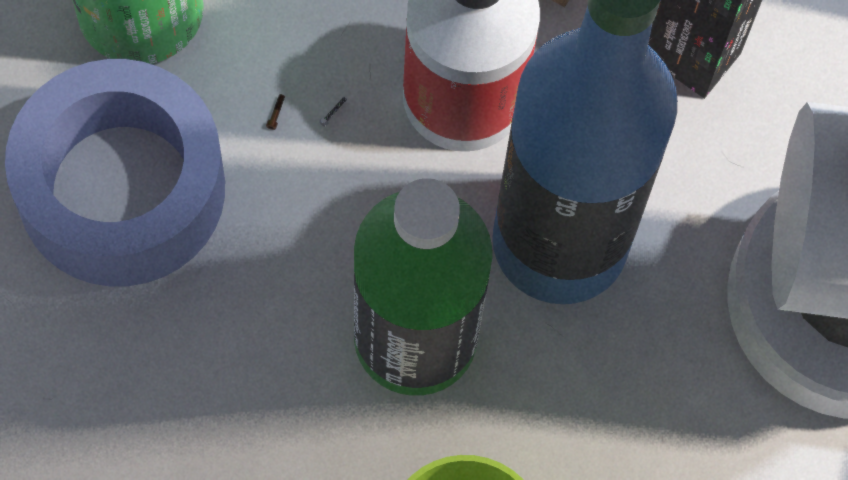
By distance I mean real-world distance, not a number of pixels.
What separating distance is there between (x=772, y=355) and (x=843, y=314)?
3.31 inches

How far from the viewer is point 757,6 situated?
1.138m

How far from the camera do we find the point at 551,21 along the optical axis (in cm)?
120.6

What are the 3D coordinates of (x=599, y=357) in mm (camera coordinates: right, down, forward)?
(95, 64, 1135)

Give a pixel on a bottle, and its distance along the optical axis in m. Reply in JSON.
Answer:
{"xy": [583, 154], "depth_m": 0.963}

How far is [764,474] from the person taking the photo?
1115 mm

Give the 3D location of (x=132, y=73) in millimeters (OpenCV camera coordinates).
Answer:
(-158, -90, 1133)

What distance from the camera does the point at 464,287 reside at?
998mm

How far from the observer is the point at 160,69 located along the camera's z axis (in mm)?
1135

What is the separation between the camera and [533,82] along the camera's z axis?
0.970m

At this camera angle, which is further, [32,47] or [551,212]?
[32,47]

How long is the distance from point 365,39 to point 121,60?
14.6 cm

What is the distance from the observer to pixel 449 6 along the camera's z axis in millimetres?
1063

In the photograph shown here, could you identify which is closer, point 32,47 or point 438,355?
point 438,355

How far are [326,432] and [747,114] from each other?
0.303 metres

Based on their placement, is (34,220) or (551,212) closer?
(551,212)

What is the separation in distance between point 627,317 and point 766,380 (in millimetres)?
82

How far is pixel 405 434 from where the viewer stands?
43.94 inches
